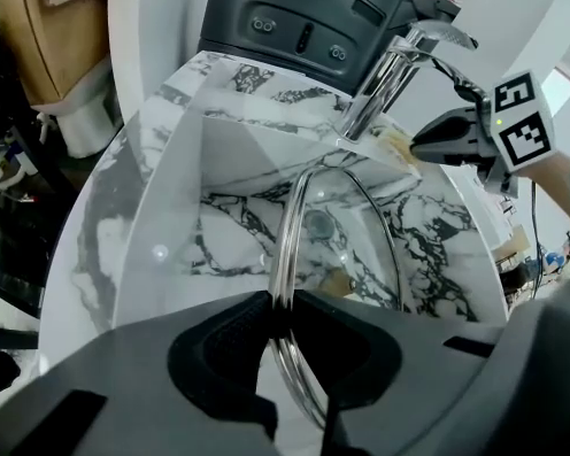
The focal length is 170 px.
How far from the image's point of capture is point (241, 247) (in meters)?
0.238

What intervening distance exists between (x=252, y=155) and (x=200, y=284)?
173 millimetres

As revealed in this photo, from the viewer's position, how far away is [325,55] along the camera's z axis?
0.368 m

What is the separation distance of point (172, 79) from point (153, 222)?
122 mm

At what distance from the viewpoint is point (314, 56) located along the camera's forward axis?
1.209 ft

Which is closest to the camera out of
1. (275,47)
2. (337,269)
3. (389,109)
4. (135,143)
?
(135,143)

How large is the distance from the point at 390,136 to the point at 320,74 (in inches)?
13.91

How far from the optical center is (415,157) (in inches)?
8.74

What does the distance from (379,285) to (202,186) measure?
0.345 metres

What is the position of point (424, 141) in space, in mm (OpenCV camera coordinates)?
(215, -125, 203)

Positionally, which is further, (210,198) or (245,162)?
(210,198)

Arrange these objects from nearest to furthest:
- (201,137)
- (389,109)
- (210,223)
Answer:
(201,137) < (210,223) < (389,109)

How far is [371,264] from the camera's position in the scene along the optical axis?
0.307 m

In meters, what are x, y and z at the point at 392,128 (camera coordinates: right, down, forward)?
(0.205, -0.183, 0.264)

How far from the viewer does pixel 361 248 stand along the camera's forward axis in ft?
1.035

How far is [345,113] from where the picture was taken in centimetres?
21.2

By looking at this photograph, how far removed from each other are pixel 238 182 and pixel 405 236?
13.87 inches

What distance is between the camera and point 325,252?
284 millimetres

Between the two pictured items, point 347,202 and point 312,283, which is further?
point 347,202

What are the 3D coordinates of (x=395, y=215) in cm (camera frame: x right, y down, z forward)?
(25.4, -2.4, 36.0)

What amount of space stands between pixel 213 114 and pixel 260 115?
5.6cm

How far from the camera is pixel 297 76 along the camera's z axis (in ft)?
0.620

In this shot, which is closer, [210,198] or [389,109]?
[210,198]
